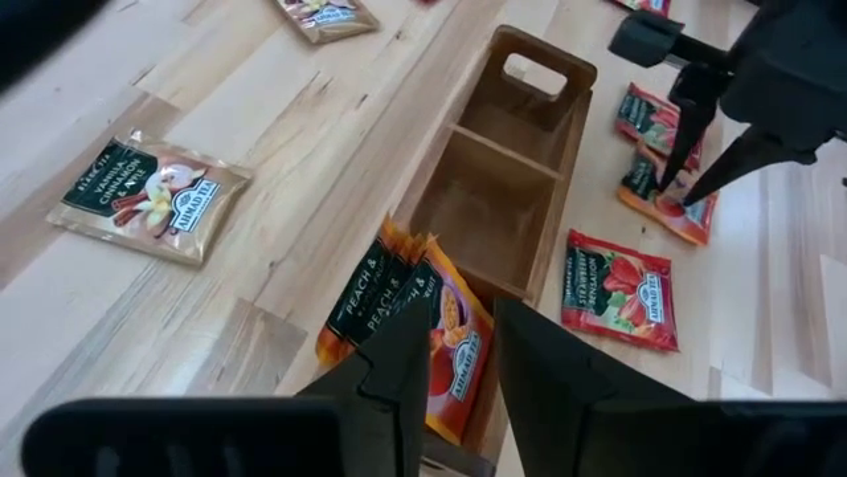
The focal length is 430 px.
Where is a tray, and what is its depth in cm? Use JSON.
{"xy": [486, 192], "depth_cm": 26.3}
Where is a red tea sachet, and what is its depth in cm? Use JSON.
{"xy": [686, 220], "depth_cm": 30.8}
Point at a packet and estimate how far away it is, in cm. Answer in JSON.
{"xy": [618, 297], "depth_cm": 26.3}
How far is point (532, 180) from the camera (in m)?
0.24
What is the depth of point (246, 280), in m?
0.22
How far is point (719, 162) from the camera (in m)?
0.29
